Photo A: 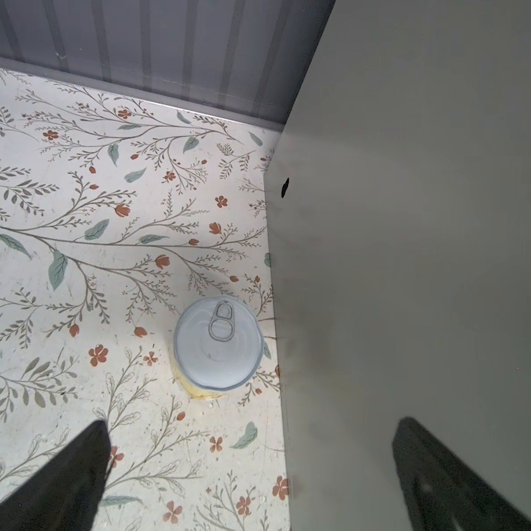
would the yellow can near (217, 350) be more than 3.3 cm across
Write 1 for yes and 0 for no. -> 1
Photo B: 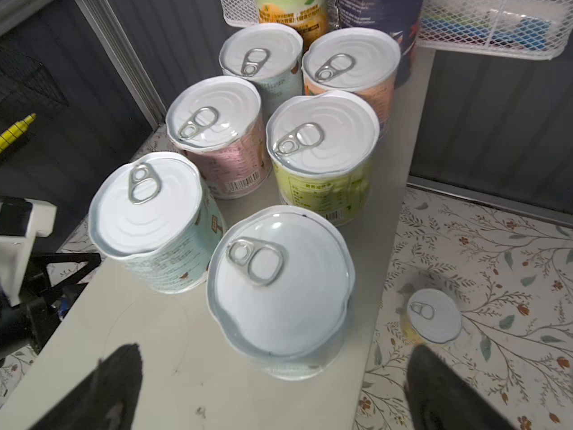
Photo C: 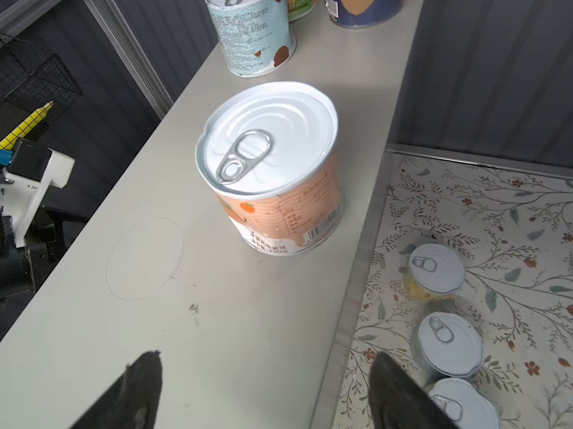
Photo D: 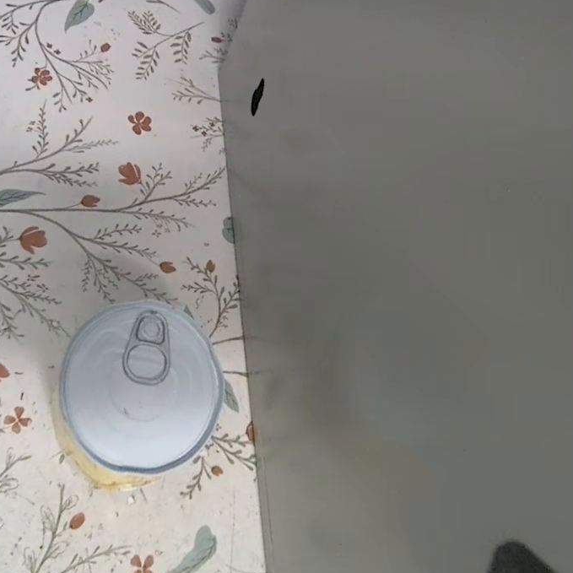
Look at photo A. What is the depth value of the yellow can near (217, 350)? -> approximately 24.1 cm
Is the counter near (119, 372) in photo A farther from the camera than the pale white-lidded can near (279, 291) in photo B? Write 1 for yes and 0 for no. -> 1
